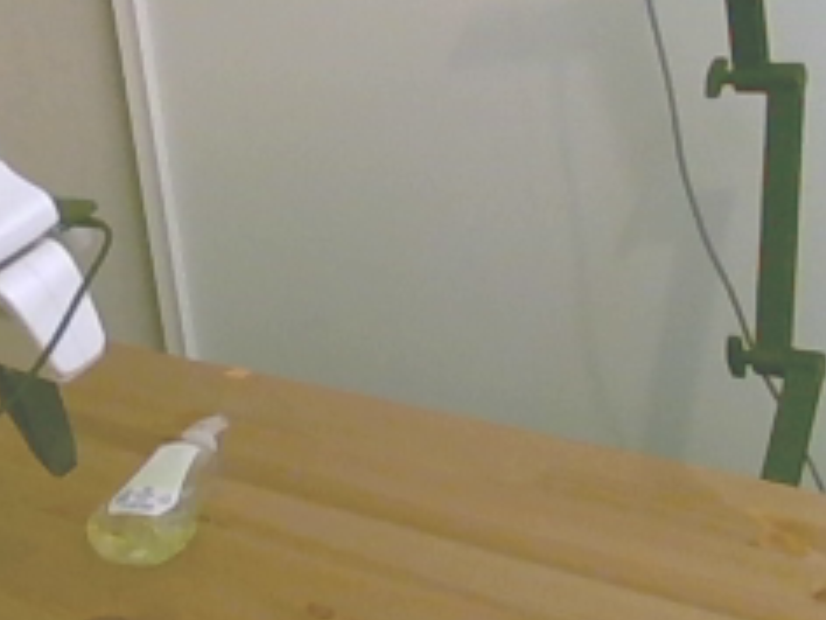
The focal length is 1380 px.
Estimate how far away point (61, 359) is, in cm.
77.9
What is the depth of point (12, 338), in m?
0.810
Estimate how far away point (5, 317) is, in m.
0.802
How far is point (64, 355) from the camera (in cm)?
78.0
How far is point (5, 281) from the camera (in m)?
0.768
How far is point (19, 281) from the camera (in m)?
0.770
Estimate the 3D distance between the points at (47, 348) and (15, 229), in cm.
6.9
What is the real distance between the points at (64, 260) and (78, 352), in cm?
5.2
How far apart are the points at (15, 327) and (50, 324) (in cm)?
3.3
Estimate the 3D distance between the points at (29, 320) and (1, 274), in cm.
3.0
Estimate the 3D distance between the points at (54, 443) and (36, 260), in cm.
16.0
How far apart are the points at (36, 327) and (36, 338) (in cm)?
0.7
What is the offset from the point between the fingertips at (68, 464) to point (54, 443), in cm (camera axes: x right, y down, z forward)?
-0.7, -1.8, -2.1
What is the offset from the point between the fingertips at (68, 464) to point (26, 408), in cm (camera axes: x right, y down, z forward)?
-2.3, -4.2, -3.0
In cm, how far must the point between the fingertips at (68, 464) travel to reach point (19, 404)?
5.7
